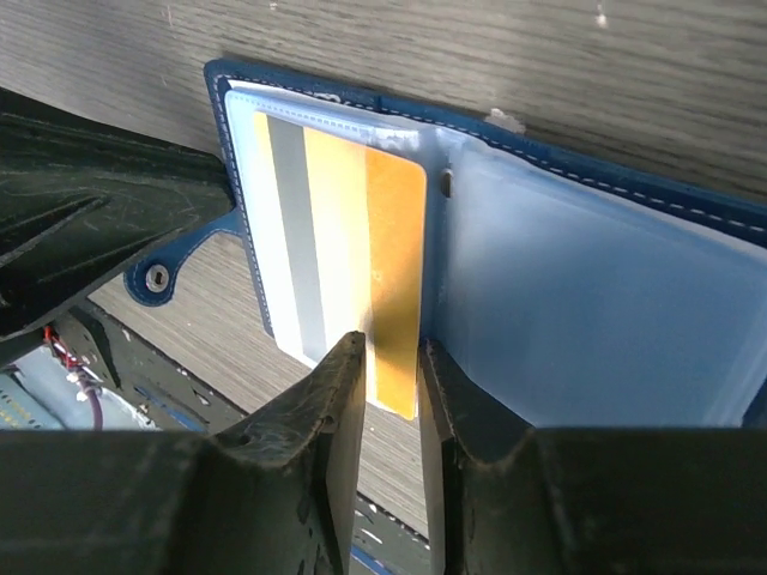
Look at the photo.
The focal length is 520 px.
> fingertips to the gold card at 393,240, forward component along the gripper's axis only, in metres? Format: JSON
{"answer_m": 0.009}
